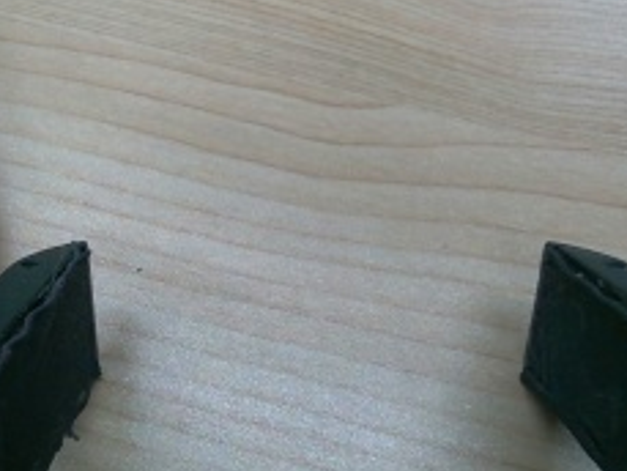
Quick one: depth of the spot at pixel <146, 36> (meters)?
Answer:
0.135
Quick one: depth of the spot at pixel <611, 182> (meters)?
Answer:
0.125
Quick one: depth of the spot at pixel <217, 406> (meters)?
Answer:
0.099
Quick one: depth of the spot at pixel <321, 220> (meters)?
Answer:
0.116
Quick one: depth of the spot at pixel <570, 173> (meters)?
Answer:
0.126
